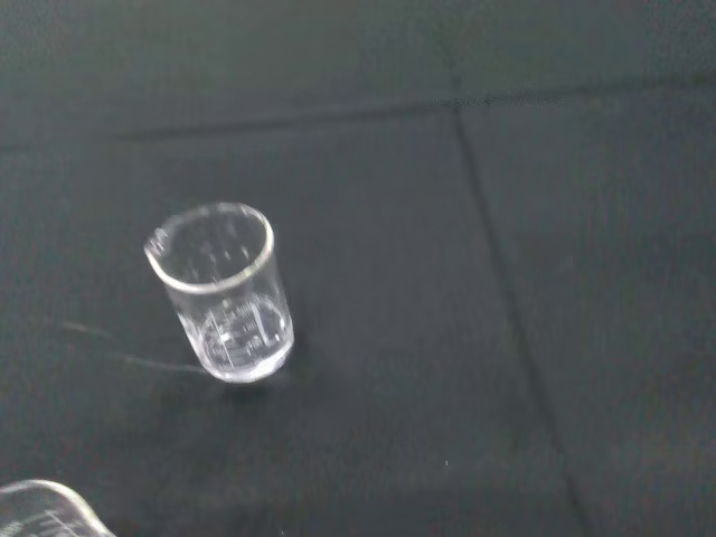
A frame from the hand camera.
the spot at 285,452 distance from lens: 40.0 centimeters.
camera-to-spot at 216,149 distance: 59.4 centimeters.
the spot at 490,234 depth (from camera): 50.3 centimeters.
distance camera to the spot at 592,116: 58.5 centimeters.
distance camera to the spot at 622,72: 62.3 centimeters.
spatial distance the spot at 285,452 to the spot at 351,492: 4.6 centimeters.
